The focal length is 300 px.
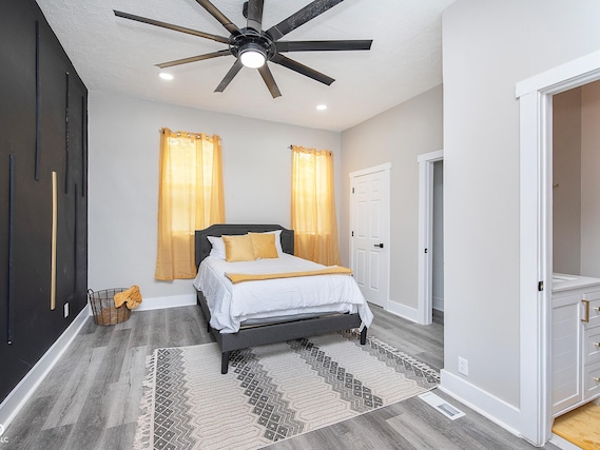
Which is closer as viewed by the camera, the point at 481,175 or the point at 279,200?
the point at 481,175

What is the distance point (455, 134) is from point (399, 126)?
208cm

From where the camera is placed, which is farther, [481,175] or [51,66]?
[51,66]

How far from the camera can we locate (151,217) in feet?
13.9

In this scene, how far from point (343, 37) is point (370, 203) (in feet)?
8.24

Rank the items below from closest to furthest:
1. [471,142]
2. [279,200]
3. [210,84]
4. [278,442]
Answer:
[278,442] < [471,142] < [210,84] < [279,200]

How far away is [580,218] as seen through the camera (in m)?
2.91

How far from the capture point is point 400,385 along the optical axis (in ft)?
7.52

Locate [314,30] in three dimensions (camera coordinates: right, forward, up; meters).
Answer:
(0.13, 2.58, 1.67)

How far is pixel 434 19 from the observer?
2.41 metres

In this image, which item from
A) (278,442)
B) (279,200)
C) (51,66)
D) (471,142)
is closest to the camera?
(278,442)

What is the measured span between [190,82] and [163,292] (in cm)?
282

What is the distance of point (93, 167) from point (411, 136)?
13.7ft

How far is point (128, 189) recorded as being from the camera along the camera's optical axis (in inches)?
163

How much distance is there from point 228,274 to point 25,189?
1.58 m

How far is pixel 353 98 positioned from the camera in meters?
3.97

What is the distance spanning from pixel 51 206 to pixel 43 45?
131cm

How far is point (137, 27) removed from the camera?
8.49 ft

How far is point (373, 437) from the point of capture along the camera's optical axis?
173 cm

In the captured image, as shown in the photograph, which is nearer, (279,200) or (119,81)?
(119,81)

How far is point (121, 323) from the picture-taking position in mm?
3666

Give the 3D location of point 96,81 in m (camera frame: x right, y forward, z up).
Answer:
(-2.47, 3.68, 1.74)

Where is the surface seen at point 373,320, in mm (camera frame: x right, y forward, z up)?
(936, 3796, -1212)
